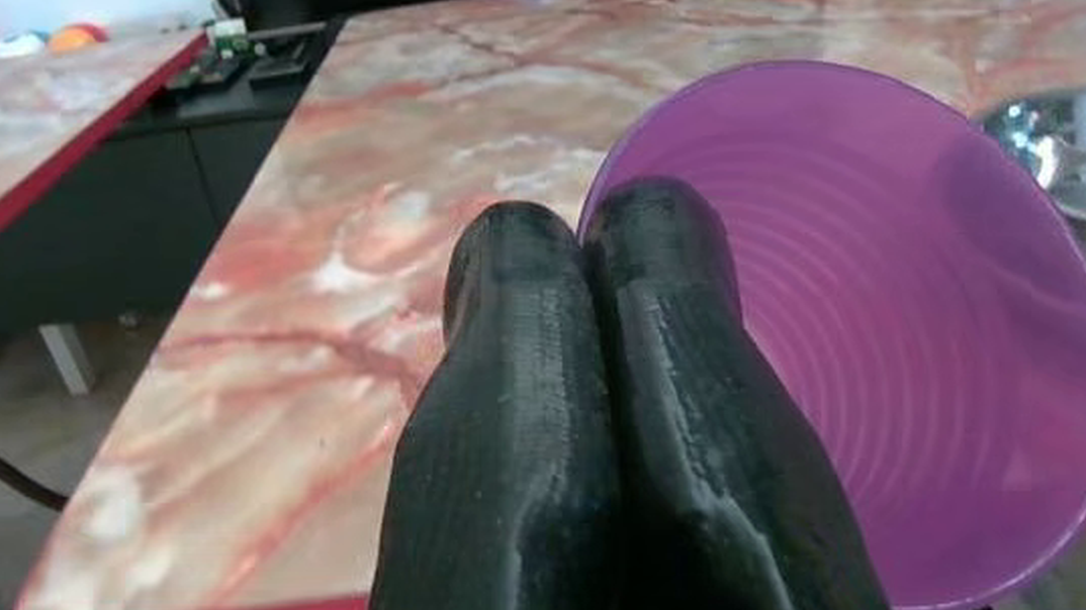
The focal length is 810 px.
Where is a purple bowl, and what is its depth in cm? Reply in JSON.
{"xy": [898, 324], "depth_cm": 14.4}
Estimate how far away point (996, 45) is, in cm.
61.9
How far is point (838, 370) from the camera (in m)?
0.149
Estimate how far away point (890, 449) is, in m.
0.138
